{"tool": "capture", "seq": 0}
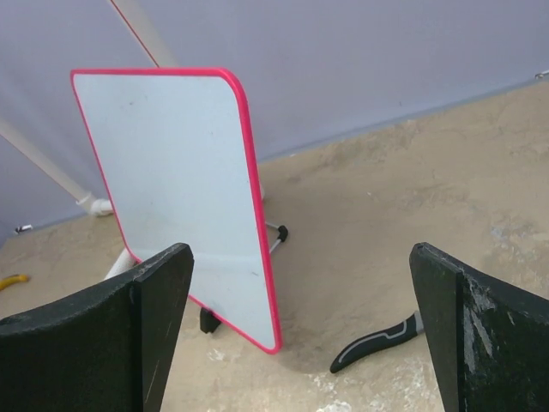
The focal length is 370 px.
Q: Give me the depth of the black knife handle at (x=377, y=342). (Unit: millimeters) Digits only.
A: 354
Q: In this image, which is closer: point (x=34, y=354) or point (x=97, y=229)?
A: point (x=34, y=354)
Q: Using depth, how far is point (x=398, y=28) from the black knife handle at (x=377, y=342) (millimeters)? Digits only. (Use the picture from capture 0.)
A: 435
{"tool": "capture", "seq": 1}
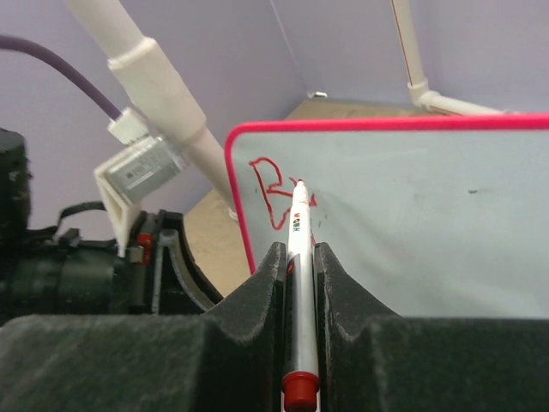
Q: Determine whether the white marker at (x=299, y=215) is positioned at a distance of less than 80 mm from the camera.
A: No.
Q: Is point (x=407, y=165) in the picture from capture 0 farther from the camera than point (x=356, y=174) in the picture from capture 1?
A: Yes.
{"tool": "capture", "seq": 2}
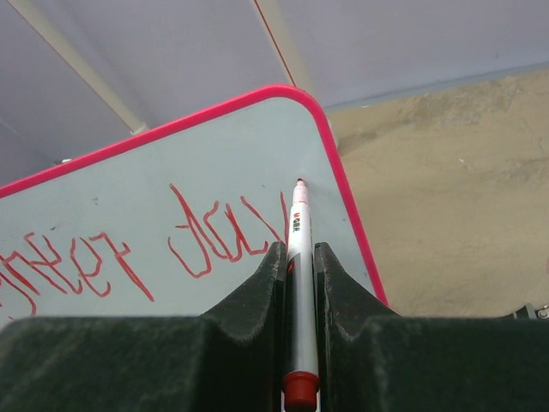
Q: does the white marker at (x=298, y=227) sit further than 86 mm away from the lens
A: Yes.
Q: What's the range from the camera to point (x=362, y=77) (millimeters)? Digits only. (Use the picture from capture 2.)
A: 583
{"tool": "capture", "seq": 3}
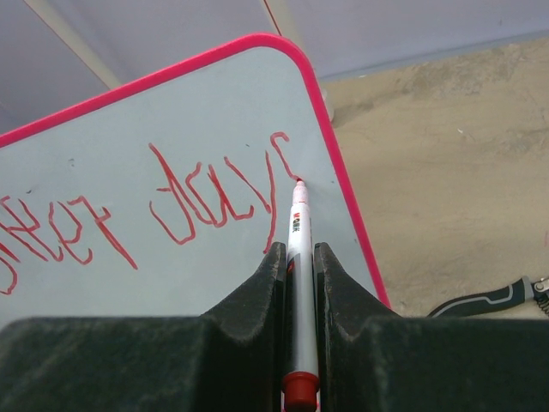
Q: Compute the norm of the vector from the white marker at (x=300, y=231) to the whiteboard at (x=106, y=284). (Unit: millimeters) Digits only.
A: 172
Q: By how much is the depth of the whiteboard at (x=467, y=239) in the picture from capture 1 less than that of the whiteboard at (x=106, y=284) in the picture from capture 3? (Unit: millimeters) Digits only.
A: 88
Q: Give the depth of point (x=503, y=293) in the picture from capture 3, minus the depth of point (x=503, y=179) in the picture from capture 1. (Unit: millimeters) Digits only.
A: 144
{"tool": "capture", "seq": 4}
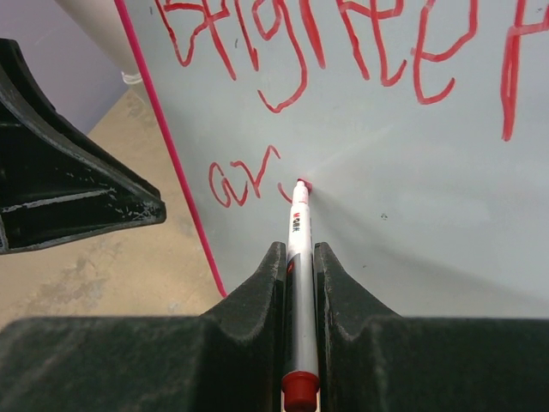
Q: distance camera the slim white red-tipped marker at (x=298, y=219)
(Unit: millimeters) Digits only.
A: 165
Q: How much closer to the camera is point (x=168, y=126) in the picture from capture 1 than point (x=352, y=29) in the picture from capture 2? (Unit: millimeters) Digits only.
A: 270
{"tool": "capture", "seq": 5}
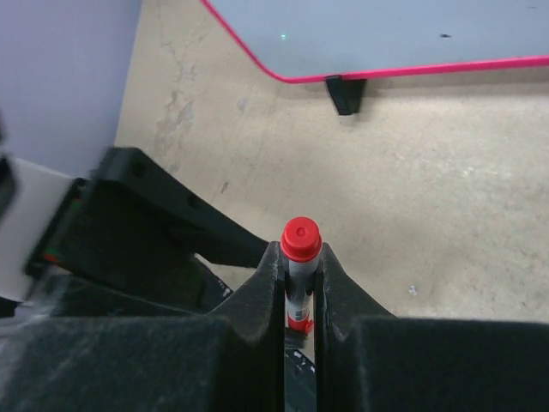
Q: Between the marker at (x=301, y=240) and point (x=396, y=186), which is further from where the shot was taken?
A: point (x=396, y=186)
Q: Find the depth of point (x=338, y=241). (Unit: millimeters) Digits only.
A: 286
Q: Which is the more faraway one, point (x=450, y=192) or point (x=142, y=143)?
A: point (x=142, y=143)
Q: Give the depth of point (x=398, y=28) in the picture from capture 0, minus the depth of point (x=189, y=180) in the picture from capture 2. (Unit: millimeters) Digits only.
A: 313
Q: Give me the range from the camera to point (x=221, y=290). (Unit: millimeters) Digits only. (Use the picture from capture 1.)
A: 532
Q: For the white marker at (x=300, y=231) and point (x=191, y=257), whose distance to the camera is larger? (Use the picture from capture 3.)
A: point (x=191, y=257)
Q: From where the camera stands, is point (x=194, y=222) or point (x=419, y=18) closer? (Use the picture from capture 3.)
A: point (x=194, y=222)
